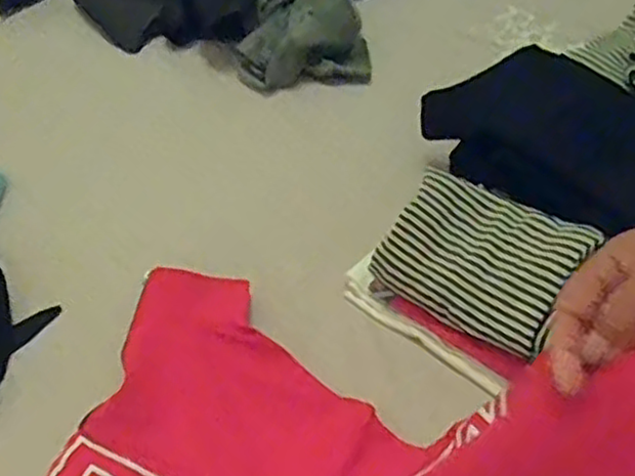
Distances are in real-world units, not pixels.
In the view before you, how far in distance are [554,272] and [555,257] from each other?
0.53 inches

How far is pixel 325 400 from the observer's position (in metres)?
0.667

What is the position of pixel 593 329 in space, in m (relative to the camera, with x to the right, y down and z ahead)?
(0.126, 0.042, 0.344)

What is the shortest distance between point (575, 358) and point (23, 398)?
519mm

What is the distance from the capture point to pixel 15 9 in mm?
1103

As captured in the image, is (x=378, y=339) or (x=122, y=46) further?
(x=122, y=46)

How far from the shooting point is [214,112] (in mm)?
959

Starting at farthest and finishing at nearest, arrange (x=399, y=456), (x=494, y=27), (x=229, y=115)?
(x=494, y=27)
(x=229, y=115)
(x=399, y=456)

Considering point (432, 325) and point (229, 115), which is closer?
point (432, 325)

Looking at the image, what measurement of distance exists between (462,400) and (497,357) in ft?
0.174

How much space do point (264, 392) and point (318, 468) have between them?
8.8cm

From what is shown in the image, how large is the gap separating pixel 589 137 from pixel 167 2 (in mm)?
597

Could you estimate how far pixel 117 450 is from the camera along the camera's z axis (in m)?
0.637

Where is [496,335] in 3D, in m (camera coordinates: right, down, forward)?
(0.160, 0.087, 0.672)

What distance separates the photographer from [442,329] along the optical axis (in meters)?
0.699

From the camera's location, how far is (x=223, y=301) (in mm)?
706

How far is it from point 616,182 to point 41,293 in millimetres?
585

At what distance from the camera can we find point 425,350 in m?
0.716

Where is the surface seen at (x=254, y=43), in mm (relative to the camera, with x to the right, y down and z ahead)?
(-81, -250, 933)

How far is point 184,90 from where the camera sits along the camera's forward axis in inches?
38.92

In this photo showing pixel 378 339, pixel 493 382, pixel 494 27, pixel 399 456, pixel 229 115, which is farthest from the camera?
pixel 494 27

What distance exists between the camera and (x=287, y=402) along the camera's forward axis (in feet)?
2.177

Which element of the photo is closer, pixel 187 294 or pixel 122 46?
pixel 187 294
